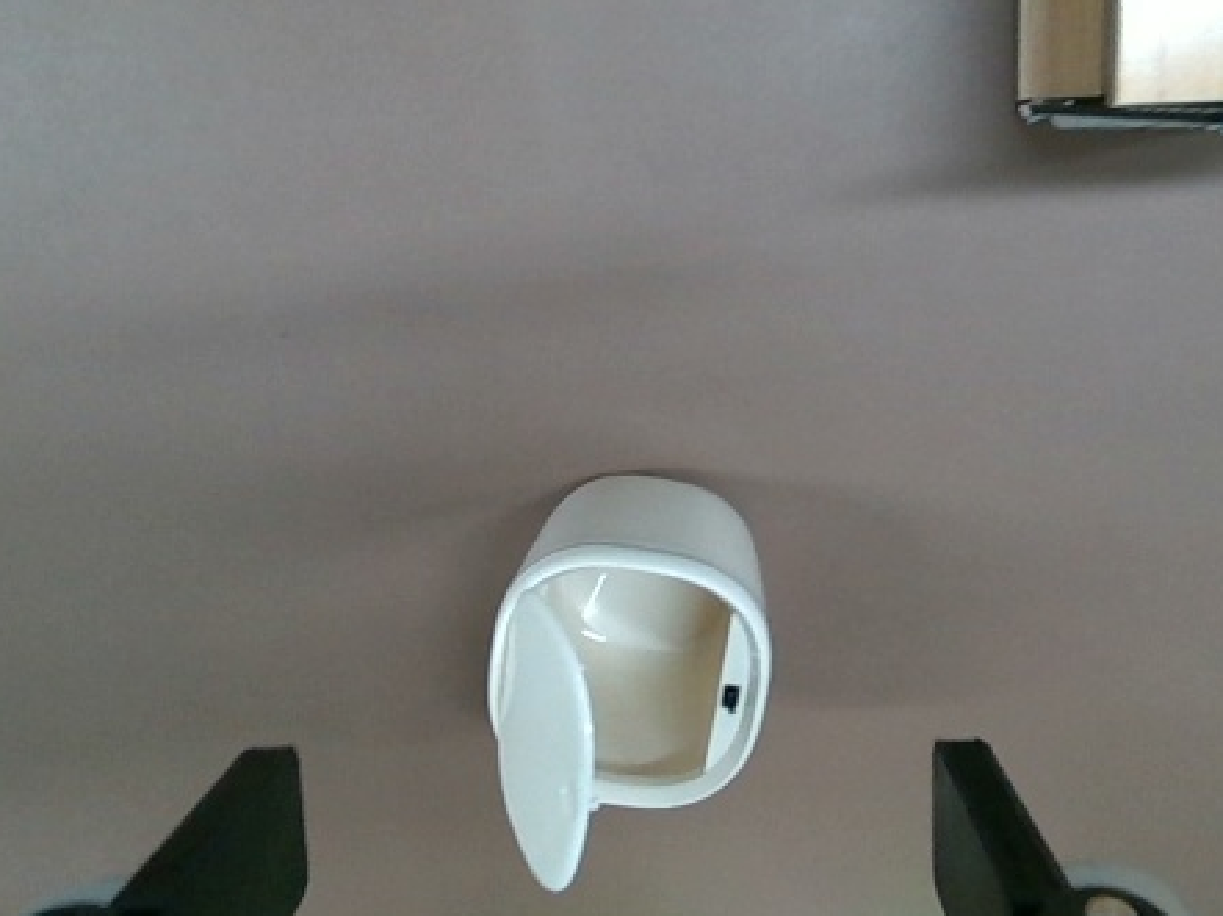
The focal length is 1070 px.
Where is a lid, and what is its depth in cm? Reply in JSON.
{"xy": [546, 726], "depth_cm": 47.4}
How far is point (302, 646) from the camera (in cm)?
66.1
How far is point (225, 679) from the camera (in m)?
0.668
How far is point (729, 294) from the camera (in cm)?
59.9
